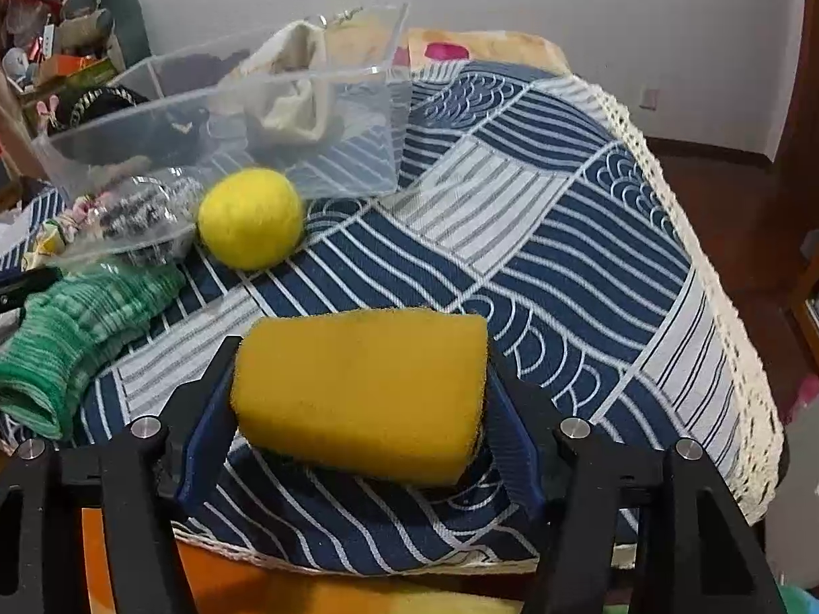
Input: Quick check: width of the yellow ball?
Output: 0.046 m.
Input: How far is the yellow ball from me, looking through this camera?
Output: 0.168 m.
Input: What's the camera's distance to the blue-and-white patterned cloth at x=527, y=219?
Output: 0.177 m.
Input: Not the pixel distance, the real one: how far is the green knit cloth at x=74, y=328 from the blue-and-white patterned cloth at x=527, y=219?
Output: 0.206 m.
